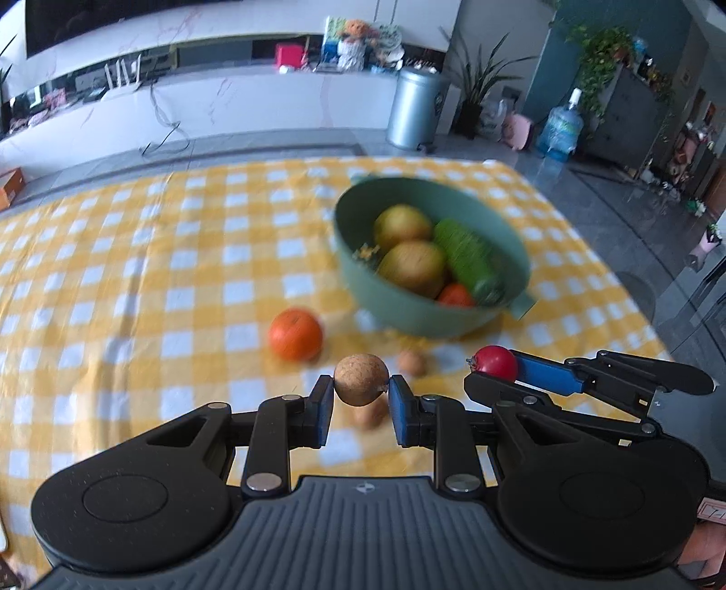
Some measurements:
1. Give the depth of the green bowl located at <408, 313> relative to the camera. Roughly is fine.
26 centimetres
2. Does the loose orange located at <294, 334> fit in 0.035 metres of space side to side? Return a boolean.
false
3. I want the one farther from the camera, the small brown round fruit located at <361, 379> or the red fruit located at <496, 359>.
the red fruit
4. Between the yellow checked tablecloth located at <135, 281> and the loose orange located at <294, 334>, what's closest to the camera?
the loose orange
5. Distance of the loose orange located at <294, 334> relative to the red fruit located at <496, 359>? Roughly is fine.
16 centimetres
